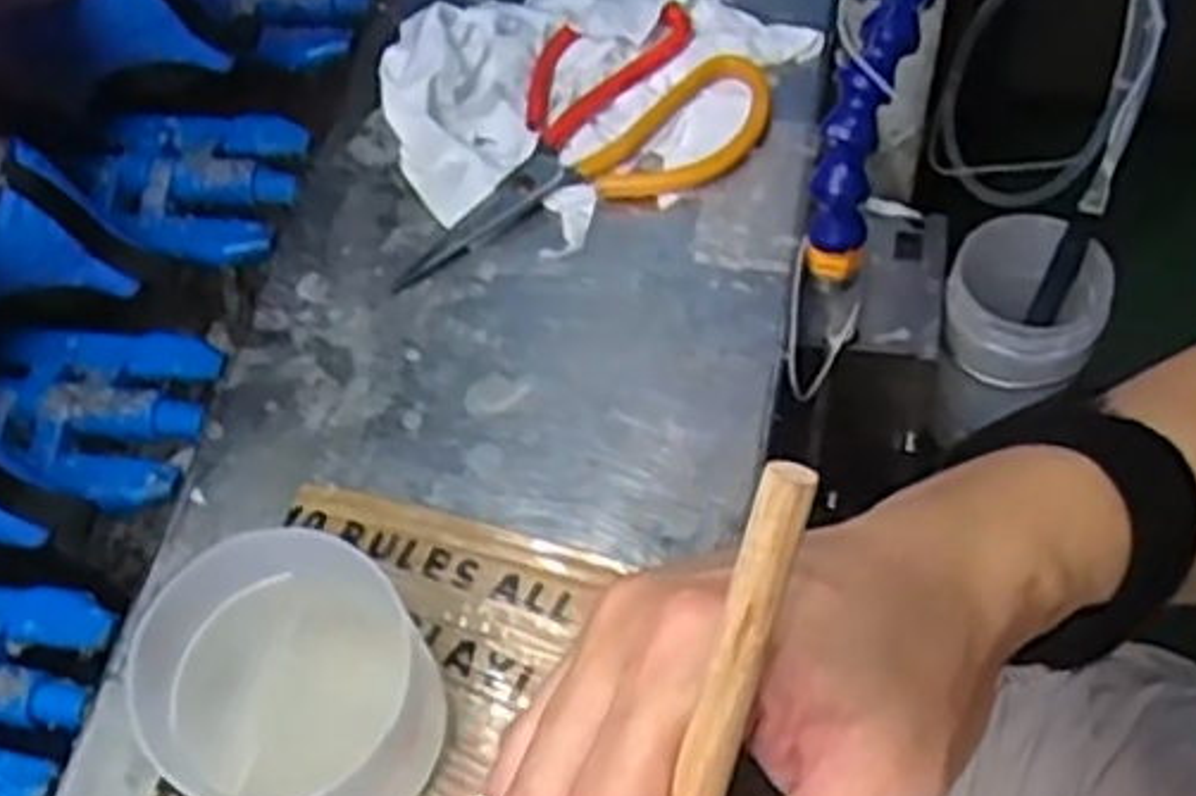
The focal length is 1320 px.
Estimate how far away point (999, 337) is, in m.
0.622
